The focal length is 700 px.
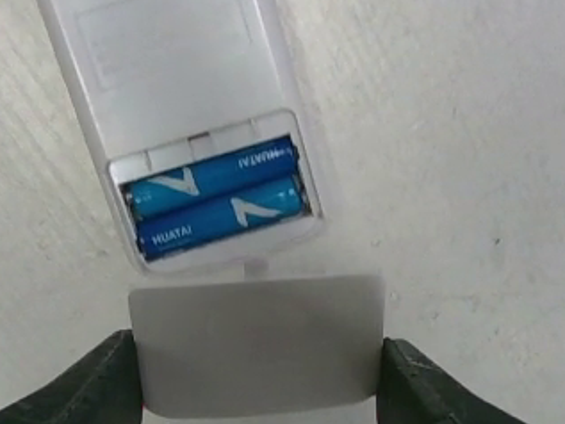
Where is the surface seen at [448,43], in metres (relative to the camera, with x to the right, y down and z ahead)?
(0.044, -0.044, 0.189)

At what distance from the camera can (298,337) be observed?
0.15 meters

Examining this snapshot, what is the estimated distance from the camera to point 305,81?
0.620 feet

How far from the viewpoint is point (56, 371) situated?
0.653ft

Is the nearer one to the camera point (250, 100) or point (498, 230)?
point (250, 100)

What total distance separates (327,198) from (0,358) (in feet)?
0.34

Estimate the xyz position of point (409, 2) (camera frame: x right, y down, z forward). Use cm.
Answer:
(3.3, -5.4, 18.7)

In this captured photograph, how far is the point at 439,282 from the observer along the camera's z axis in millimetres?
201

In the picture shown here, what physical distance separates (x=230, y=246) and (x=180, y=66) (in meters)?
0.05

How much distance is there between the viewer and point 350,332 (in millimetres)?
148

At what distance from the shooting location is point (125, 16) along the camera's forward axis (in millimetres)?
166

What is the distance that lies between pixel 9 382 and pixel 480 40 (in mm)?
162

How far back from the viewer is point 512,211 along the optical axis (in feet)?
0.65

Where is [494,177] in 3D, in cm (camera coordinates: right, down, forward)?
(5.9, -0.9, 19.6)

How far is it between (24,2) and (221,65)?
0.06 metres

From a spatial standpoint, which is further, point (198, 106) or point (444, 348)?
point (444, 348)

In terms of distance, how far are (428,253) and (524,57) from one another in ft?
0.19

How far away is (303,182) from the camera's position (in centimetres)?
18.1

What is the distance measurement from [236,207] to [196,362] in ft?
0.16

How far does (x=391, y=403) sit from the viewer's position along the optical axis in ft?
0.42

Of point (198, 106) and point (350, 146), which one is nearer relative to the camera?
point (198, 106)
